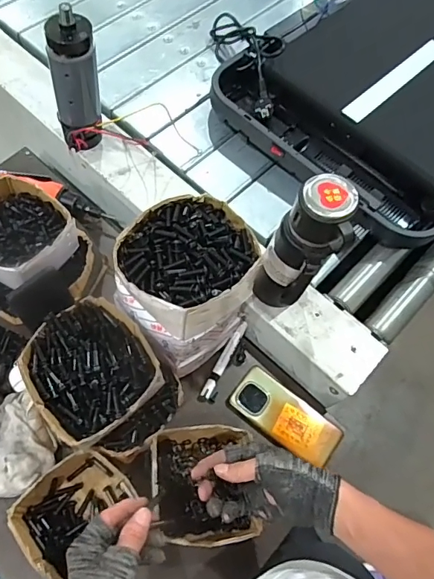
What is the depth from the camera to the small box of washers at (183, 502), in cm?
60.5
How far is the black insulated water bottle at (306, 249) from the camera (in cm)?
59.0
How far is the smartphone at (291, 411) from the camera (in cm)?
67.4
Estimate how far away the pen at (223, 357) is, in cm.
70.7
